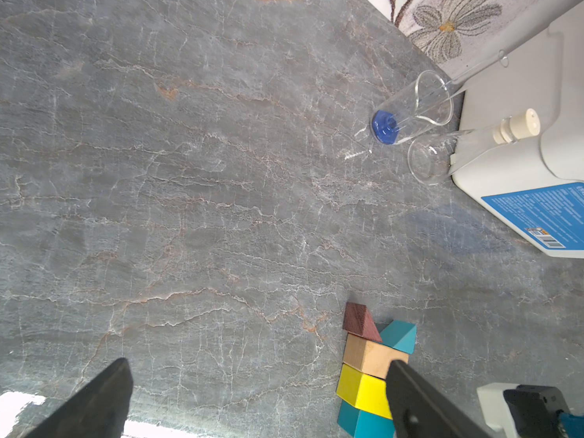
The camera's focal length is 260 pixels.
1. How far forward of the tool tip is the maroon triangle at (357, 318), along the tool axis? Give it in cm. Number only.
13.9
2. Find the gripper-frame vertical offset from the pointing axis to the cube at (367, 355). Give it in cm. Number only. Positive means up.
-13.5
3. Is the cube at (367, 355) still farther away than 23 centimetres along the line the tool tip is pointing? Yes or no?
No
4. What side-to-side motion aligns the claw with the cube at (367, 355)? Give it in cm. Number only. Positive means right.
11.0
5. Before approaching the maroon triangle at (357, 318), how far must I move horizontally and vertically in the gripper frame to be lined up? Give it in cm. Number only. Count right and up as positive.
10.5, -11.4
